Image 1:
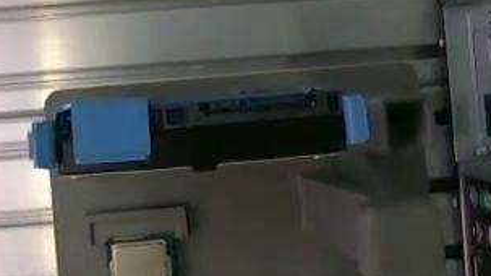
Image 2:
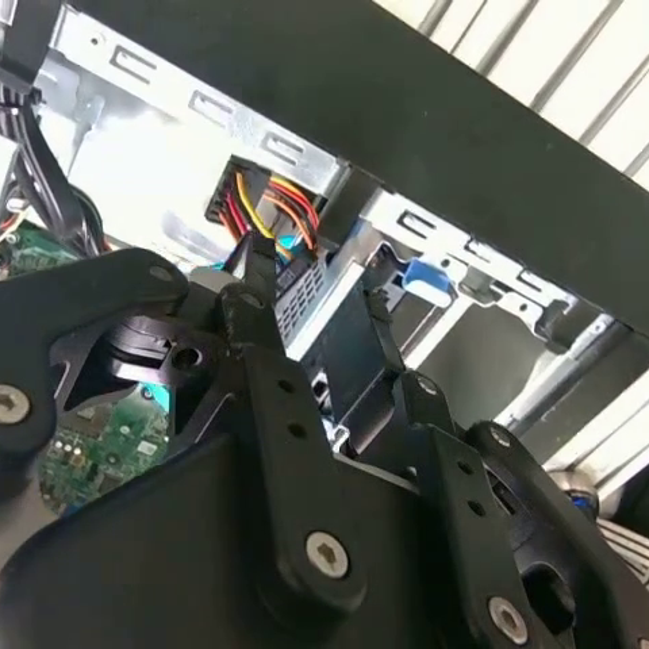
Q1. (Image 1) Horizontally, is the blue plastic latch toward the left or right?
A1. Left

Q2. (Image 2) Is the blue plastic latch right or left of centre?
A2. Right

